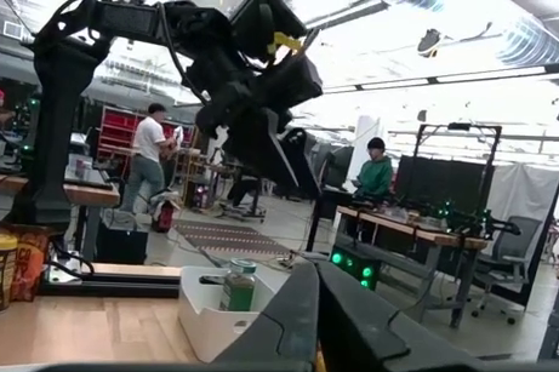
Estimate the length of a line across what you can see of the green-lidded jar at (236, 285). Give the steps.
True size: about 4.9 cm
Edge pixels: (225, 283), (253, 289)
Size in the image = sqrt((253 - 225)^2 + (289 - 283)^2) = 29 px
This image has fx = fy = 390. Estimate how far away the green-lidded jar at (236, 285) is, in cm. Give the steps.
Depth = focal length * true size / size in the image = 390 * 4.9 / 29 = 65.9 cm
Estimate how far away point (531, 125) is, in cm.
484.9
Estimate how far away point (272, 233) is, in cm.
569.9
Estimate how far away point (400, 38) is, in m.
4.608
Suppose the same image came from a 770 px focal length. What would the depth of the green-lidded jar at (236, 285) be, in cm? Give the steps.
Depth = focal length * true size / size in the image = 770 * 4.9 / 29 = 130.1 cm
